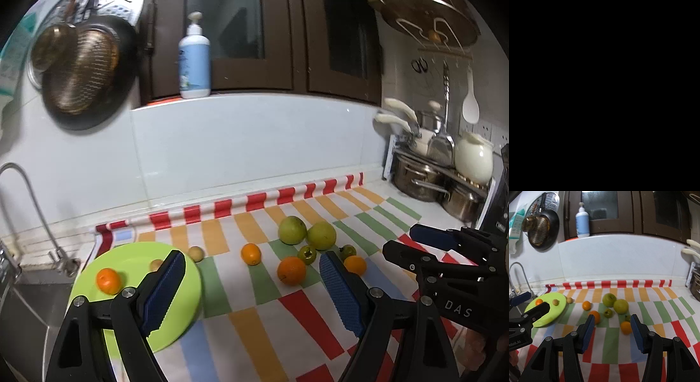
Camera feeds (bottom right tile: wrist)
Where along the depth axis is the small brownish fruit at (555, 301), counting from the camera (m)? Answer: roughly 0.338 m
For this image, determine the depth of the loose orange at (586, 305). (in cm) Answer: roughly 31.2 cm
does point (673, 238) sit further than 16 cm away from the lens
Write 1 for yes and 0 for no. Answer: 1
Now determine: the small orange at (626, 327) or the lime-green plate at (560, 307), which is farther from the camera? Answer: the lime-green plate
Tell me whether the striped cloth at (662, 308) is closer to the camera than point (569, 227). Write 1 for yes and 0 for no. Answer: 1
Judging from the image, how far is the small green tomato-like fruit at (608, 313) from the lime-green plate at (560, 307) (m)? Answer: roughly 0.193 m
